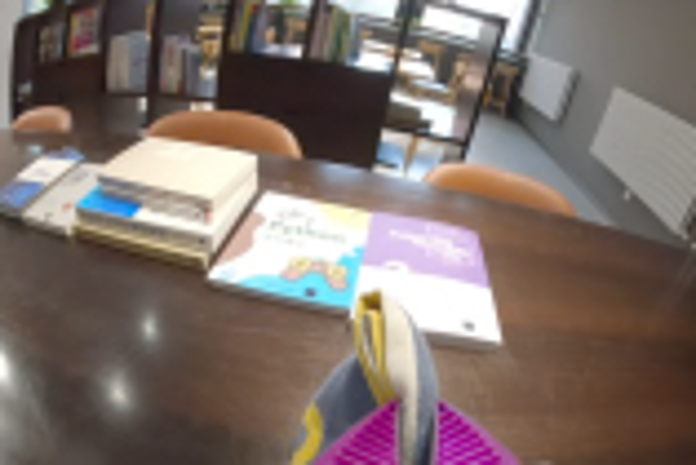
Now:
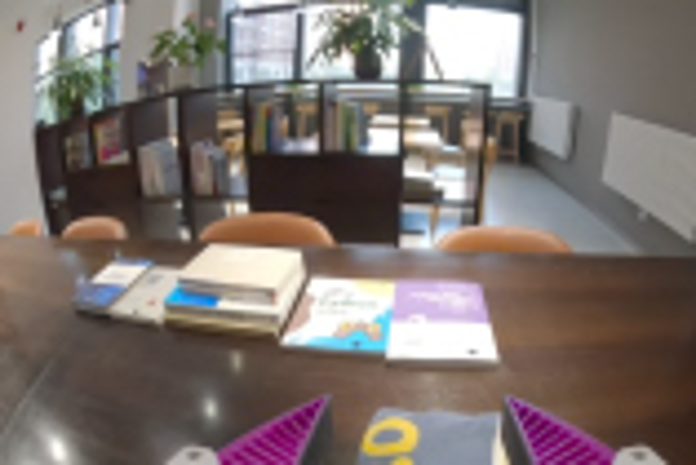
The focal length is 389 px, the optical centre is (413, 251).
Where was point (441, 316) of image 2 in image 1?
[427, 268]
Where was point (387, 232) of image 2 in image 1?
[363, 155]
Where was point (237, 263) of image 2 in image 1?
[171, 161]
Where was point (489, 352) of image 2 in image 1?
[490, 328]
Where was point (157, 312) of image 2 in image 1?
[68, 219]
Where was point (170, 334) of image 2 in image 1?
[81, 249]
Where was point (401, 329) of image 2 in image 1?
[373, 279]
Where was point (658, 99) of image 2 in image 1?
[668, 85]
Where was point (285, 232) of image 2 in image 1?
[246, 135]
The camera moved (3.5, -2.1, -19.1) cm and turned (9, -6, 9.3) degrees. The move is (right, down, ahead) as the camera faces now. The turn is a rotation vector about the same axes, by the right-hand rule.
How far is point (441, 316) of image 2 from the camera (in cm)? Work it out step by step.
Match in image 1: (427, 268)
Lens distortion: small
Without the rotation = (427, 268) rotated by (-9, 6, -9.3) degrees = (476, 324)
Parallax in x = 476 - 441 = 35 px
Pixels from centre = 476 - 413 = 63 px
Depth = (focal length * move right - pixels from centre * move ahead) / parallax = (389 * 3.5 - 63 * (-19.1)) / 35 = (1361.5 - (-1203.3)) / 35 = 2564.8 / 35 = 73.3 cm
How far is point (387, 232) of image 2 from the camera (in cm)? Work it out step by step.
Match in image 1: (363, 155)
Lens distortion: small
Without the rotation = (363, 155) rotated by (-9, 6, -9.3) degrees = (395, 224)
Parallax in x = 395 - 387 = 8 px, too small to triangulate
Estimated depth ~ 183.1 cm
